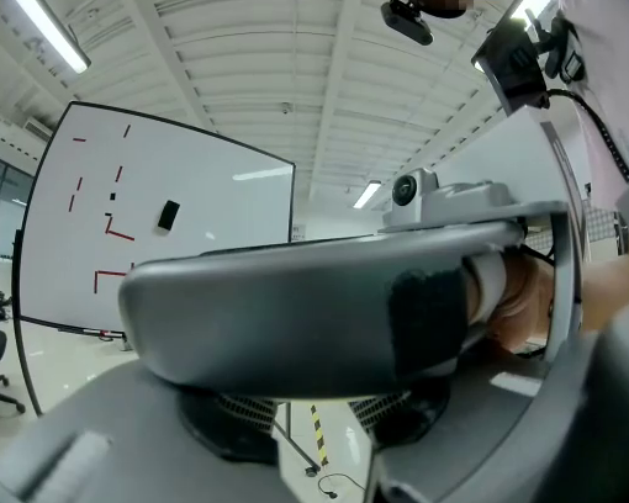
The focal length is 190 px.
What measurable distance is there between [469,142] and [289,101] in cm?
261.5

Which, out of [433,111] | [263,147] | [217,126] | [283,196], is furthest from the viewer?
[263,147]

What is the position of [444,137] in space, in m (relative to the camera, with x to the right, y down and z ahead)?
(1.807, -1.543, 1.994)

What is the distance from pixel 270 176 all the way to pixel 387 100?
1.853 meters

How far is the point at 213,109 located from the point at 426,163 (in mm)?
3381

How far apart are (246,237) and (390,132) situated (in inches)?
99.46

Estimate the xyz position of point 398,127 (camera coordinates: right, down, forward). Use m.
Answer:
(1.151, -1.659, 2.084)

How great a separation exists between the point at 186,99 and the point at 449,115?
3088 millimetres

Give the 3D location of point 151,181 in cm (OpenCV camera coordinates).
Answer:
(-64.7, -26.5, 56.4)

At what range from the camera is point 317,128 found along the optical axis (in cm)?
224.5

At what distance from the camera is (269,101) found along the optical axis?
5.735 ft

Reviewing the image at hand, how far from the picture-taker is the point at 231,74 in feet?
4.310

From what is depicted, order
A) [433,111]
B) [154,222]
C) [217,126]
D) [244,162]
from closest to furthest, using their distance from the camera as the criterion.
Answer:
1. [154,222]
2. [244,162]
3. [433,111]
4. [217,126]

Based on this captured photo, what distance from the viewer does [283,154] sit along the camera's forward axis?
9.442 ft

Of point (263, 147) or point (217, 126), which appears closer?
point (217, 126)

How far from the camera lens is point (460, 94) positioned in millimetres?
1347

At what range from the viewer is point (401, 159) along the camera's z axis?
2841mm

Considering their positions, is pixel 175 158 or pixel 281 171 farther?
pixel 281 171

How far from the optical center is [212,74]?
1.272m

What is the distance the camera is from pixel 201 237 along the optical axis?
69.7 cm

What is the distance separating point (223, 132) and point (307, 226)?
106.99 inches

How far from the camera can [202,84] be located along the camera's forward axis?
136.9 cm

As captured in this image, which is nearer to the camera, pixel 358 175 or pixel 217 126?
pixel 217 126
